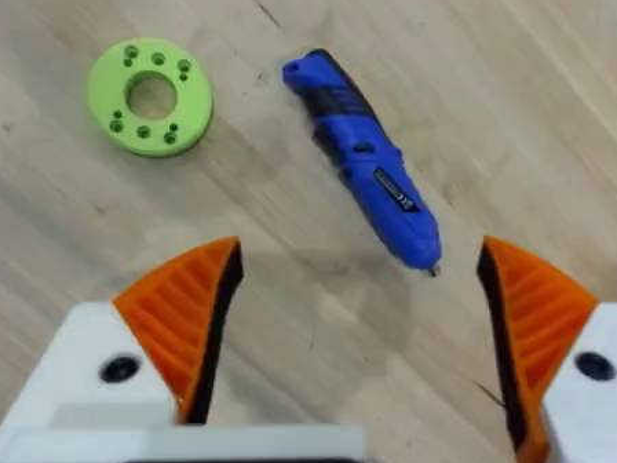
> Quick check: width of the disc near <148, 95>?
90 millimetres
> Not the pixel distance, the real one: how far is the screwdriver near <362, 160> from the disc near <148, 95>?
175 millimetres
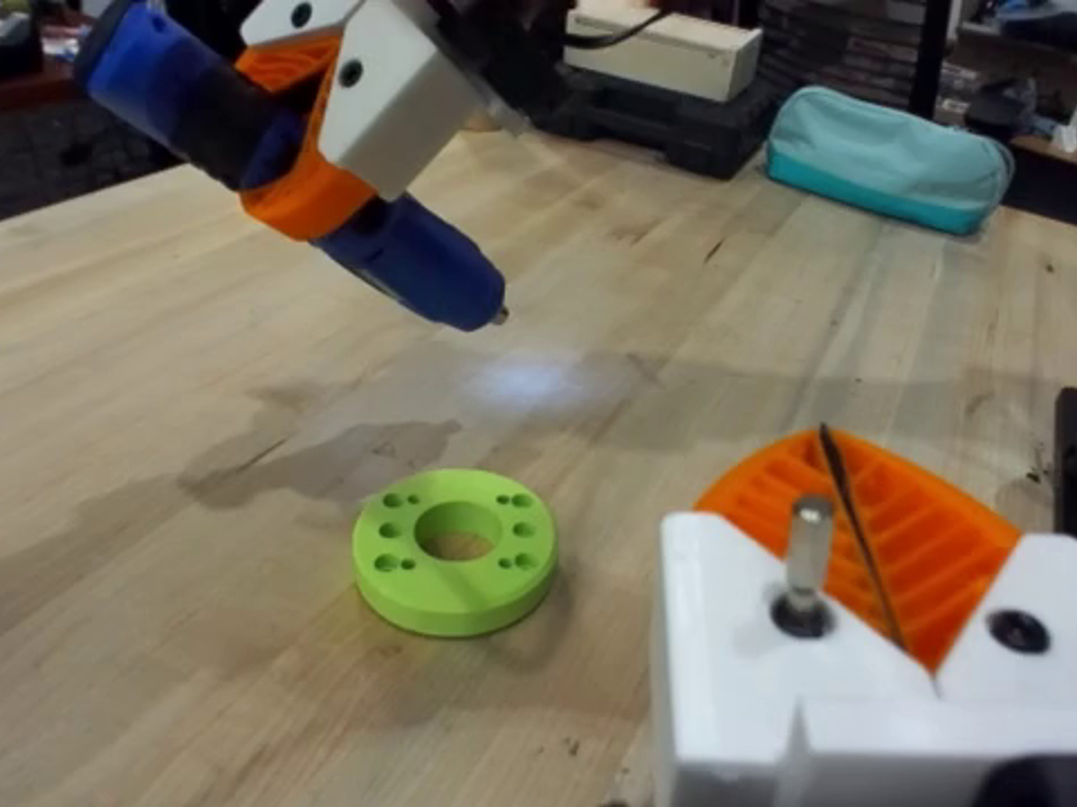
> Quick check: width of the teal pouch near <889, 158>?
99 millimetres
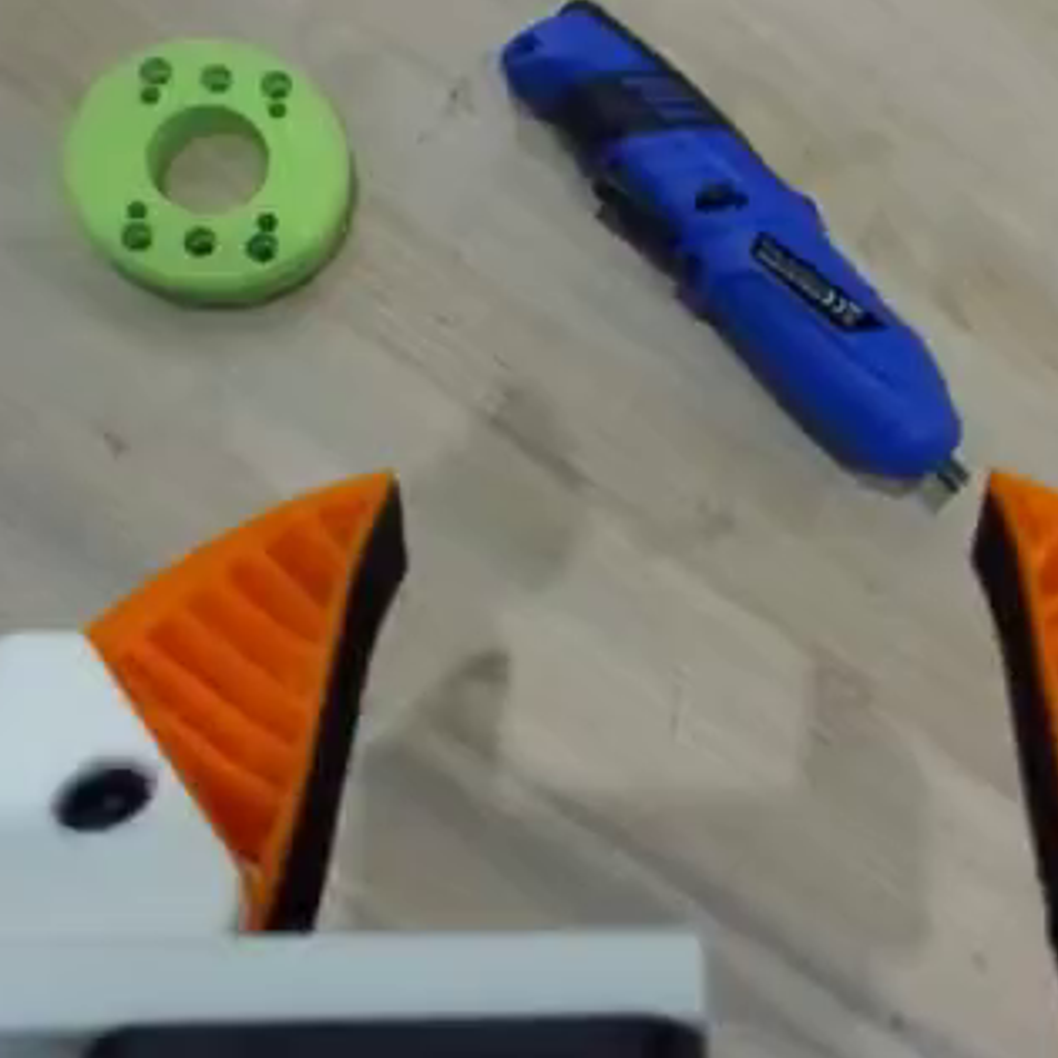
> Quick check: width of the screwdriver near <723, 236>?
54 millimetres
